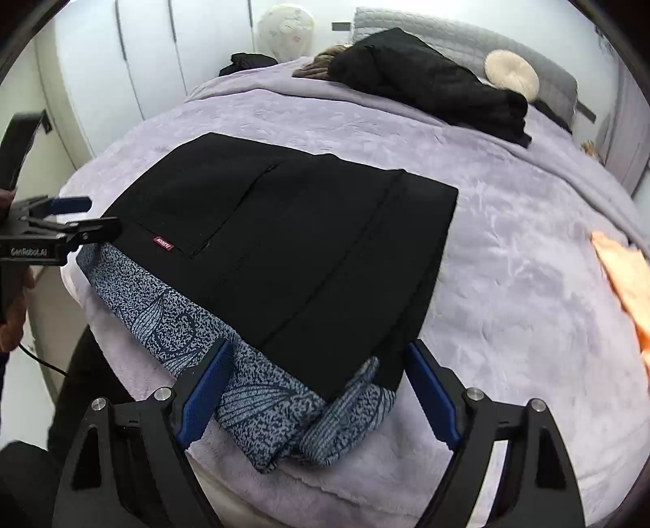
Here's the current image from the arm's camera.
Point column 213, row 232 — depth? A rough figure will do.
15 centimetres
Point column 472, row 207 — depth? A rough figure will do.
24 centimetres
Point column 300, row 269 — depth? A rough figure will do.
13 centimetres
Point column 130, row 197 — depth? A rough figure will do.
18 centimetres
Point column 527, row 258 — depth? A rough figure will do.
19 centimetres
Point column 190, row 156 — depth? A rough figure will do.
21 centimetres
